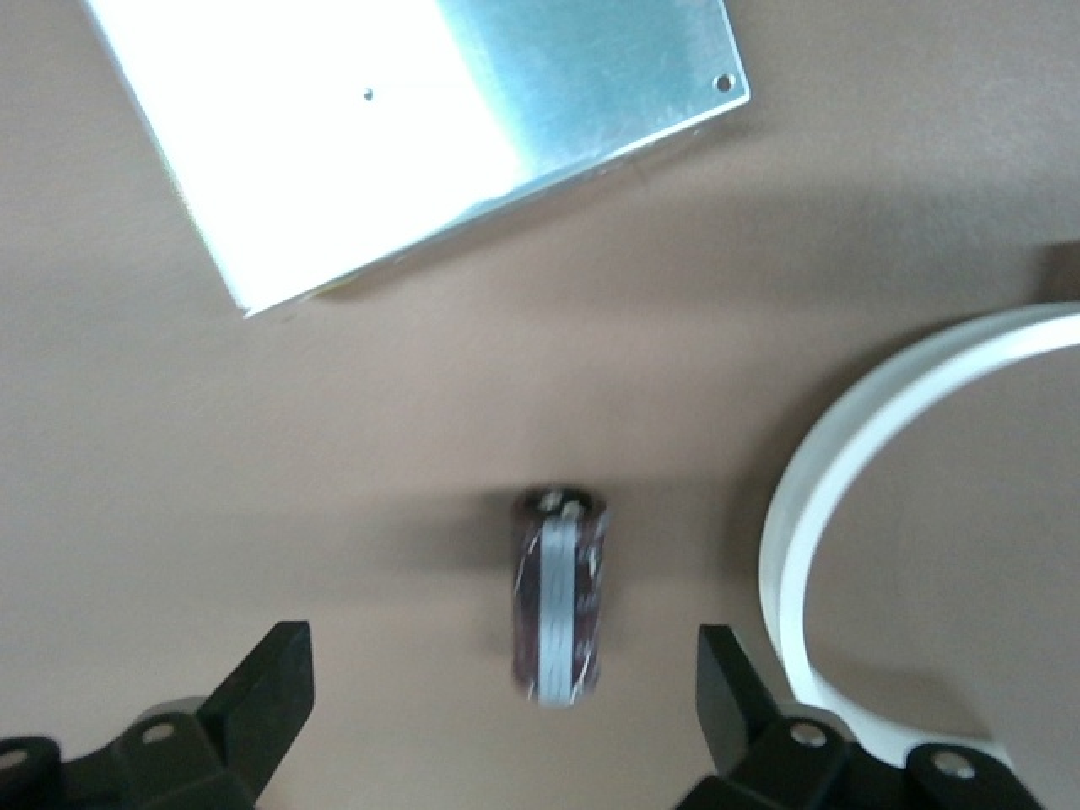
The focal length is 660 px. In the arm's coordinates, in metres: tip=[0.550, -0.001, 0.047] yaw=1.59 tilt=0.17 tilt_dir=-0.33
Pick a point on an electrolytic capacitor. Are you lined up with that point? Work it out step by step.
Electrolytic capacitor: pixel (557, 593)
Going straight down, the gripper lands at: (516, 596)
Error right in the picture ≈ 0.013 m
Error up in the picture ≈ 0.003 m
Picture right, in the arm's axes = (cos(yaw), sin(yaw)) = (cos(1.59), sin(1.59)) = (-0.019, 1.000)
Picture up, in the arm's axes = (-sin(yaw), cos(yaw)) = (-1.000, -0.019)
Move = error right * picture right + error up * picture up = 0.013 * (-0.019, 1.000) + 0.003 * (-1.000, -0.019) = (-0.003, 0.013) m
Target = tip + move = (0.550, -0.001) + (-0.003, 0.013) = (0.547, 0.012) m
Distance to move = sqrt((-0.003)^2 + 0.013^2) = 0.013 m
Lined up (within 0.02 m)? 0.013 < 0.02, so yes
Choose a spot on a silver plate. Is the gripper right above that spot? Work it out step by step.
Silver plate: pixel (421, 120)
Going straight down, the gripper lands at: (516, 596)
Error right in the picture ≈ -0.017 m
Error up in the picture ≈ 0.128 m
Picture right, in the arm's axes = (cos(yaw), sin(yaw)) = (cos(1.59), sin(1.59)) = (-0.019, 1.000)
Picture up, in the arm's axes = (-sin(yaw), cos(yaw)) = (-1.000, -0.019)
Move = error right * picture right + error up * picture up = -0.017 * (-0.019, 1.000) + 0.128 * (-1.000, -0.019) = (-0.128, -0.019) m
Target = tip + move = (0.550, -0.001) + (-0.128, -0.019) = (0.422, -0.020) m
Distance to move = sqrt((-0.128)^2 + (-0.019)^2) = 0.129 m
Lined up (within 0.02 m)? 0.129 >= 0.02, so no
